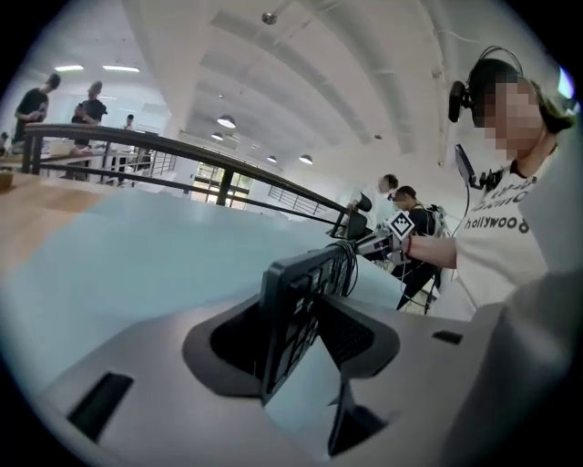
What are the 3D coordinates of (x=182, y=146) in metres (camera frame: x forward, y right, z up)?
(0.647, -0.669, 0.526)

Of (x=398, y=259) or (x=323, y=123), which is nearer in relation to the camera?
(x=398, y=259)

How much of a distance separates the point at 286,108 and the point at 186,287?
5.414 m

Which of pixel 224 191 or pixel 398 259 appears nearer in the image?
pixel 398 259

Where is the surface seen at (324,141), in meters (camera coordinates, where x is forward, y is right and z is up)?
(5.081, 1.464, 3.724)

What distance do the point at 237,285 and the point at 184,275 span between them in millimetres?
120

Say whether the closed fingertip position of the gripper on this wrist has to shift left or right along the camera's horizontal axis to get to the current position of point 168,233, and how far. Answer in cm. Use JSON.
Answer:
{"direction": "left", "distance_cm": 38.3}

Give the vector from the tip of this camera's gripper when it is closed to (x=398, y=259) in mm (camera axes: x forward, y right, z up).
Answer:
(225, 309, -31)

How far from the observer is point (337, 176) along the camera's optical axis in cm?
563.9

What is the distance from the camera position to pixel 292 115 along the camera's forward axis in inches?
156.44

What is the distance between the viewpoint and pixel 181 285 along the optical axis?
21.9cm

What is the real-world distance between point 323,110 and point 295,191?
3.883 metres

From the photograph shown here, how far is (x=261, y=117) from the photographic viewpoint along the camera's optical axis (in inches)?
172.65

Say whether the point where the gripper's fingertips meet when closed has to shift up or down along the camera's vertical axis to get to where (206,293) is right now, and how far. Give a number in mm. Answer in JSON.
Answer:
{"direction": "down", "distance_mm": 71}

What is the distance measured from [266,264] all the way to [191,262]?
21.6cm

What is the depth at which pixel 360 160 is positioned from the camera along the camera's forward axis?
184.55 inches

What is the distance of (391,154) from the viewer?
3754 millimetres

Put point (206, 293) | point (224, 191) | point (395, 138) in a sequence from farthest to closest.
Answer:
point (395, 138) → point (224, 191) → point (206, 293)

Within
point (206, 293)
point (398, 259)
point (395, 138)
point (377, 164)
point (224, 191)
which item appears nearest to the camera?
point (206, 293)

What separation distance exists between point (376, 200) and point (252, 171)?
1822 mm

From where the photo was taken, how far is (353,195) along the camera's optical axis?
5301mm

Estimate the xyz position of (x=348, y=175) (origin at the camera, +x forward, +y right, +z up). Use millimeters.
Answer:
(5260, 2450, 2303)

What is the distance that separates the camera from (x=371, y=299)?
0.450m

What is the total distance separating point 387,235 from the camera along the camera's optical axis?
334 millimetres

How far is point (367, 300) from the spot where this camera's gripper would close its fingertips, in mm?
477

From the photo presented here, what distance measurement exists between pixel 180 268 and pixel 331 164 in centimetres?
661.0

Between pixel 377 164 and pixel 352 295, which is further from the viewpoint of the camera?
pixel 377 164
